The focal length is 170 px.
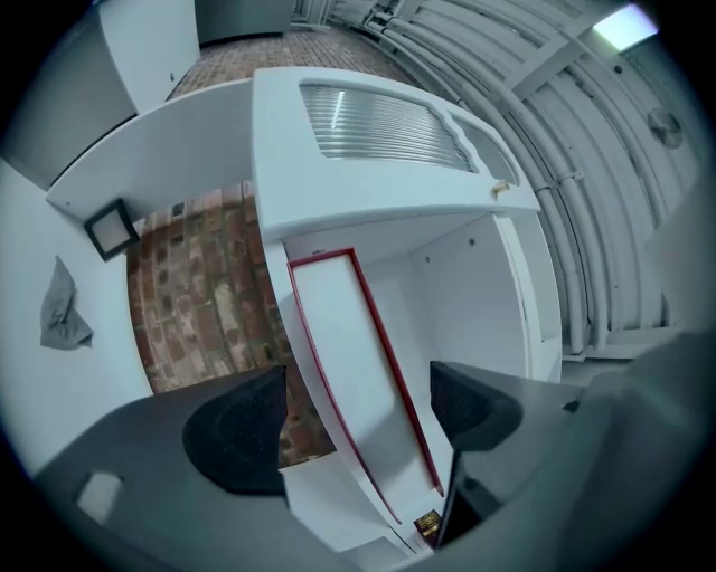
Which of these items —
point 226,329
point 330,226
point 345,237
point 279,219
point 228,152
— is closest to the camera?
point 279,219

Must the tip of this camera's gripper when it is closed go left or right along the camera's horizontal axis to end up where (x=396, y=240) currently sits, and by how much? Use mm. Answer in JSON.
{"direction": "right", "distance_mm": 49}

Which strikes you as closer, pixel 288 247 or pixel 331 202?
pixel 331 202

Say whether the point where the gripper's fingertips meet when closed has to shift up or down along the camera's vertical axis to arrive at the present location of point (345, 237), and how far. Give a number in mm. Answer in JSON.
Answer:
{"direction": "up", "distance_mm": 101}

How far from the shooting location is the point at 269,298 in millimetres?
383

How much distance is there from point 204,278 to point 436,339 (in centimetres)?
63.6

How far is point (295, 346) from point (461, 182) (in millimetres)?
258

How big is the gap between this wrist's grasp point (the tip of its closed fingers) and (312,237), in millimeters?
109

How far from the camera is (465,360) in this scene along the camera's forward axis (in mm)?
355

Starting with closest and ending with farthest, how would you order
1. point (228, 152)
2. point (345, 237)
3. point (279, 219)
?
point (279, 219) → point (345, 237) → point (228, 152)

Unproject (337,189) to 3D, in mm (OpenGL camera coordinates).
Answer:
(-18, 74, -121)

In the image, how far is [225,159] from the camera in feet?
0.813

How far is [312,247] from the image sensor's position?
16.4 cm

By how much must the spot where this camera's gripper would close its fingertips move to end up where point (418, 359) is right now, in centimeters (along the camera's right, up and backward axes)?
(14.7, -14.9, -30.7)

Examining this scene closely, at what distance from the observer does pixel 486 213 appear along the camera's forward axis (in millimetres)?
228

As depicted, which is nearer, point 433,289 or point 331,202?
point 331,202

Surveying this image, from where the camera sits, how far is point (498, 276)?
0.813 ft

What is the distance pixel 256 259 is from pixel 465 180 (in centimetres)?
45.6

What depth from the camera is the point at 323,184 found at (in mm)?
118

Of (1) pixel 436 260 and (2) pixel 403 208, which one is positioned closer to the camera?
(2) pixel 403 208

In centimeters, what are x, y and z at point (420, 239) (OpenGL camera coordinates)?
(11.2, 8.4, -30.5)

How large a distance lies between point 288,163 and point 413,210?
11.7cm

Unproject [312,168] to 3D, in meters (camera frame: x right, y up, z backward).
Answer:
(-0.038, 0.093, -0.118)

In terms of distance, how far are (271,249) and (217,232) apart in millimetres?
408

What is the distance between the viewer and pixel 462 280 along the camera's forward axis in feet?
1.059

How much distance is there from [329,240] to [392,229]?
3.02 inches

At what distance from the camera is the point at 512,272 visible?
22.4 cm
